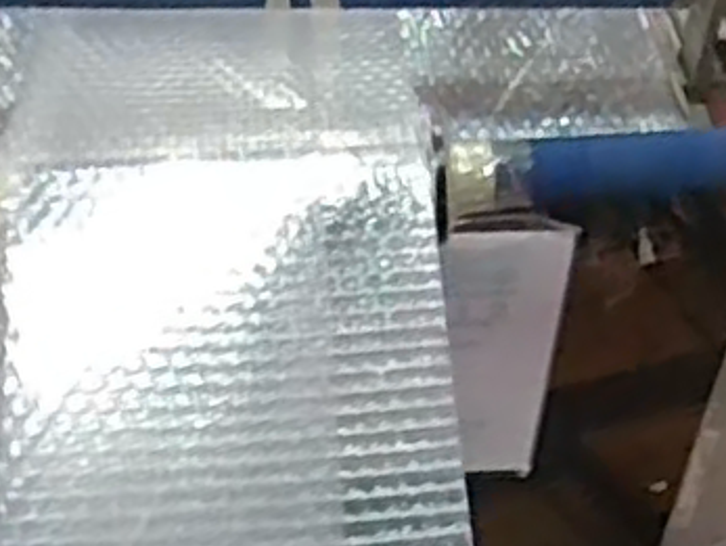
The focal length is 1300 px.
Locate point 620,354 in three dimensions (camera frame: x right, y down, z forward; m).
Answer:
(0.197, 0.063, 0.990)

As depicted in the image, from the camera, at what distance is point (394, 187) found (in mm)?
693

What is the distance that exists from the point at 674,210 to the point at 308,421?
0.380 m

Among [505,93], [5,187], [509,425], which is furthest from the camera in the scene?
[509,425]

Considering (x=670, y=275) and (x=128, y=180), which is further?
(x=670, y=275)

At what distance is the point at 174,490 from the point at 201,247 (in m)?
0.135

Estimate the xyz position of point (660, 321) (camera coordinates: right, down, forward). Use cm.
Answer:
(22.4, 3.6, 96.9)

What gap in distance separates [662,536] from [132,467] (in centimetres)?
73.6

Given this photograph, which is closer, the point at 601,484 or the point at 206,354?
the point at 206,354

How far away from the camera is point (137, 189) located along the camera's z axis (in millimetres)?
693

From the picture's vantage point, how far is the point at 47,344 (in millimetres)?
630

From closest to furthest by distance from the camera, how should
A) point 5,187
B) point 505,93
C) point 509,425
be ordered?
point 5,187 → point 505,93 → point 509,425

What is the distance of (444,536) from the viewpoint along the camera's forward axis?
594mm

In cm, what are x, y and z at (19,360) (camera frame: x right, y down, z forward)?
(-16.1, 4.1, 62.4)

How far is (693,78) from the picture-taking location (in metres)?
0.912

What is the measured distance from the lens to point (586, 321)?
3.146 ft

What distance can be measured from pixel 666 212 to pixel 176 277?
38.8 centimetres

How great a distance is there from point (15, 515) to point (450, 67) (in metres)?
0.474

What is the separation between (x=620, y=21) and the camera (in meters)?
0.966

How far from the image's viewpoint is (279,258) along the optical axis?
66.9 centimetres

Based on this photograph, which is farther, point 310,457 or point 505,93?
point 505,93

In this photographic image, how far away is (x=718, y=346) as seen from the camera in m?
1.005

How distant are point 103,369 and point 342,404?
0.372ft
